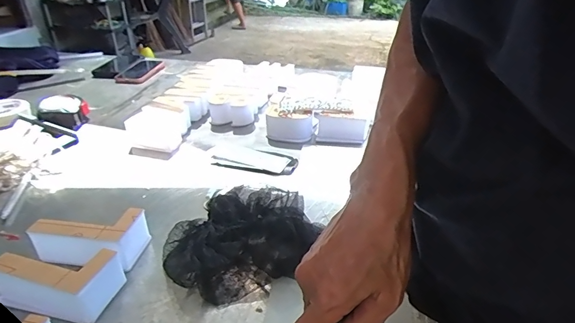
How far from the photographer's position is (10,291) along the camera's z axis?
1.235 ft

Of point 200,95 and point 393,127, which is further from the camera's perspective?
point 200,95

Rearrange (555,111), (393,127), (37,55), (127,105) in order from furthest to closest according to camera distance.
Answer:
(37,55) > (127,105) > (393,127) > (555,111)

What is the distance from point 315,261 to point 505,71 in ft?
0.577

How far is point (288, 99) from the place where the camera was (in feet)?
2.305

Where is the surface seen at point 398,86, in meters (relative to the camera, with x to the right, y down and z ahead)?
(0.100, -0.068, 0.343)

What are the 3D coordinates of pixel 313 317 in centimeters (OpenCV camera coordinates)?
(1.9, 11.3, 27.6)

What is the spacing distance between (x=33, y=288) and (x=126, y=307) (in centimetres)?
8.6

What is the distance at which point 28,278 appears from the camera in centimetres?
35.9

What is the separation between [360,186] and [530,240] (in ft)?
0.394

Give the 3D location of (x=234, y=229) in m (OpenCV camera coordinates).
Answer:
(-0.060, 0.078, 0.436)

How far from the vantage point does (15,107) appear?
2.539 feet

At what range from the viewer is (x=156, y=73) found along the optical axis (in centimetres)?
100.4

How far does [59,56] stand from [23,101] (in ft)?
1.047

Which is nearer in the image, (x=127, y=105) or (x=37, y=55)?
(x=127, y=105)

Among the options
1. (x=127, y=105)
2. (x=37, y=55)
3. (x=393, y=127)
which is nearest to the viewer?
(x=393, y=127)

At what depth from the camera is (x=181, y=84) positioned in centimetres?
81.2

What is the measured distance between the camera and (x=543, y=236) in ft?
0.724

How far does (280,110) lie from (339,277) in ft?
1.496

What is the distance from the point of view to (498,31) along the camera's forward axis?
21.2cm

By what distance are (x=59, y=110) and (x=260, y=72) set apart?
1.379ft

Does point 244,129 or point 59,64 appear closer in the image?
point 244,129

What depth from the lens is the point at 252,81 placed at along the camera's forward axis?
0.843 meters
